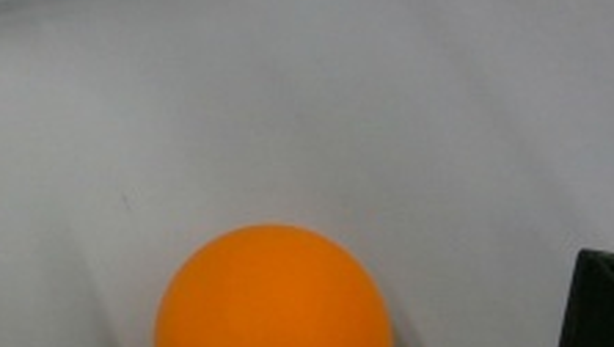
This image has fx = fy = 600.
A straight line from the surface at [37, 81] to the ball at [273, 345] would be 9.4 cm long.
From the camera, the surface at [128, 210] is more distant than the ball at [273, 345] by 4.4 cm.
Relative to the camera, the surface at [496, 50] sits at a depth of 16.2 cm.
